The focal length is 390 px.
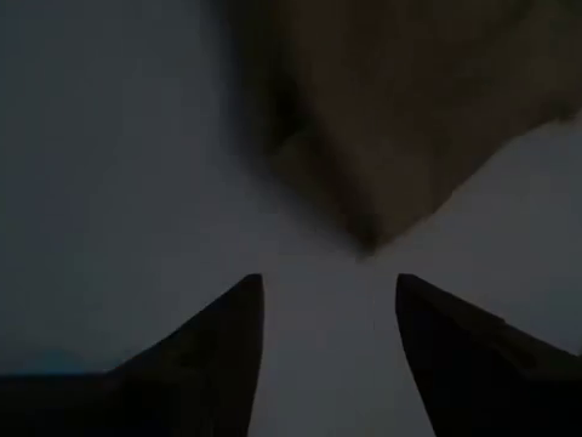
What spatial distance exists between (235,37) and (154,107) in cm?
6.0

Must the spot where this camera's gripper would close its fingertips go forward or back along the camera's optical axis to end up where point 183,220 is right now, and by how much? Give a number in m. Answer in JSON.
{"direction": "forward", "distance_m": 0.113}

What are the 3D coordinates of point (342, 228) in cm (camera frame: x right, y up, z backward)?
(3.5, -0.7, -26.3)

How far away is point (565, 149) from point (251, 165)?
29.4 centimetres

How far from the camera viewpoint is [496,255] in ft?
1.074

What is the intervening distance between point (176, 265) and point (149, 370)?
173mm

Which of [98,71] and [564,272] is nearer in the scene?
[98,71]

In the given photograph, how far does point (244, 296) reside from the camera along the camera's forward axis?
0.087 meters

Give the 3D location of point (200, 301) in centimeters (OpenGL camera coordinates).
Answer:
(-5.3, -4.9, -23.2)

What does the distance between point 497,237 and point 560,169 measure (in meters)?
0.093

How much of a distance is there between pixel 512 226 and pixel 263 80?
0.245 meters

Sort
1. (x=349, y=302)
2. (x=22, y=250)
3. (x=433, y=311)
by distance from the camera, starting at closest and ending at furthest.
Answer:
(x=433, y=311), (x=22, y=250), (x=349, y=302)

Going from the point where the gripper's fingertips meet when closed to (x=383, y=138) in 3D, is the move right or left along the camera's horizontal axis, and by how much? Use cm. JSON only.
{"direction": "right", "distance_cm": 5.0}

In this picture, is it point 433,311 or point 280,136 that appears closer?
point 433,311

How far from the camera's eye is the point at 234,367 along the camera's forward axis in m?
0.075

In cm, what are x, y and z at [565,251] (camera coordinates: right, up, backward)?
(26.3, -3.2, -36.6)

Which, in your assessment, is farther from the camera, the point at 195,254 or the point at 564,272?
the point at 564,272

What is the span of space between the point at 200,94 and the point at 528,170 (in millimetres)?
276

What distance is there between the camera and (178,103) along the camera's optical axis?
0.693 feet

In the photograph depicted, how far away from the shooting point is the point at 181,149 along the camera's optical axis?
0.706 feet

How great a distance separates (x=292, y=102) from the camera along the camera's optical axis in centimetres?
23.5

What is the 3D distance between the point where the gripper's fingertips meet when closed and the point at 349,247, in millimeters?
161

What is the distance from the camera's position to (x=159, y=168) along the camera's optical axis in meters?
0.212

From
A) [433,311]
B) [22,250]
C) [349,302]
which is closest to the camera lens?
[433,311]

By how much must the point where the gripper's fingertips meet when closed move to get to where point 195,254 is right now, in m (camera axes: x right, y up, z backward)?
(-0.067, 0.000, -0.118)

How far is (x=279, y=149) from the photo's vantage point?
0.236 m

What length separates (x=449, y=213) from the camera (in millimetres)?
300
